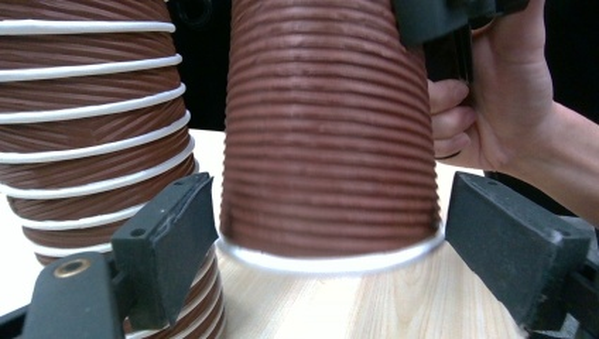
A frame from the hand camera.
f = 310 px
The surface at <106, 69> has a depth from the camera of 11.4 centimeters.
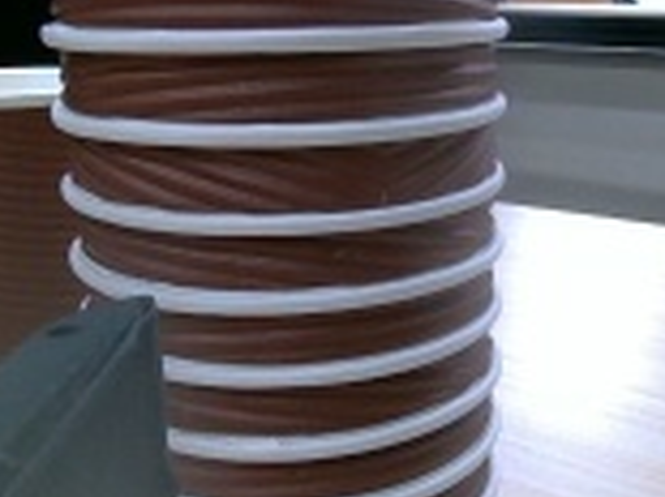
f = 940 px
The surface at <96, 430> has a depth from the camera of 8.5 centimeters.
